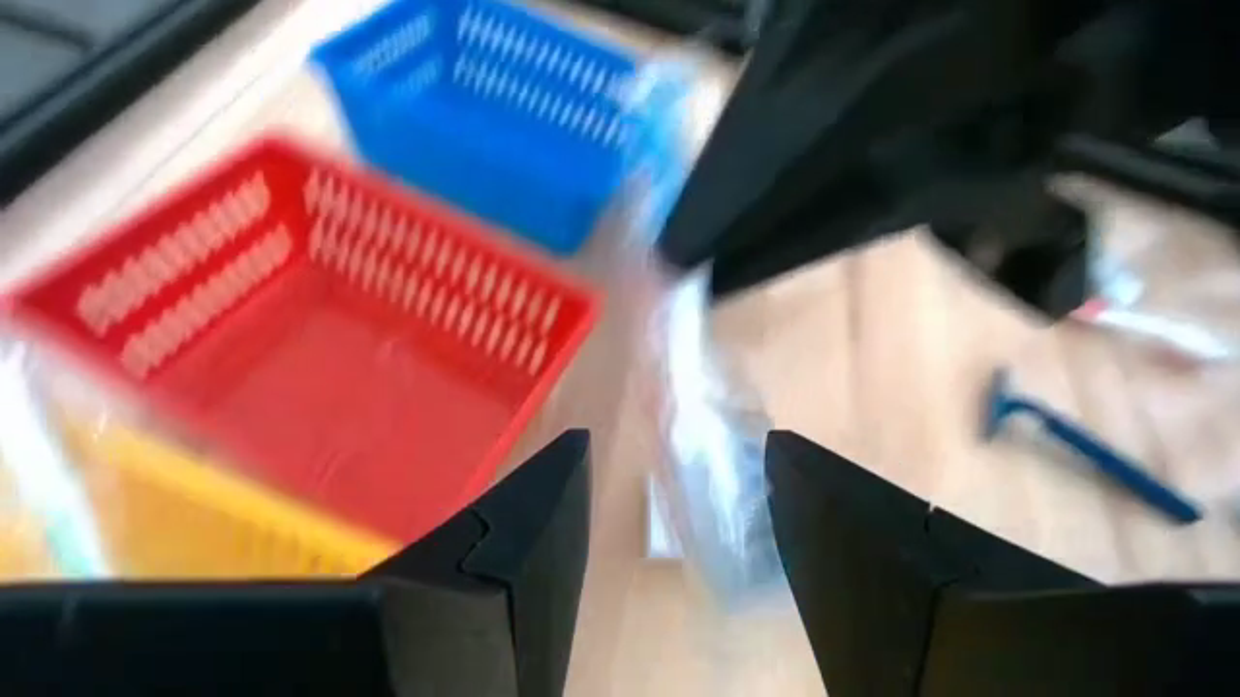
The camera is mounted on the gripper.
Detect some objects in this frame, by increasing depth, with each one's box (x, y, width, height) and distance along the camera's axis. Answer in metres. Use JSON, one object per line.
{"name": "yellow plastic basket", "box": [0, 424, 399, 157], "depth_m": 0.175}
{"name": "red plastic basket", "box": [12, 137, 587, 403], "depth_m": 0.263}
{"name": "blue plastic basket", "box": [314, 0, 325, 254], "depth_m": 0.368}

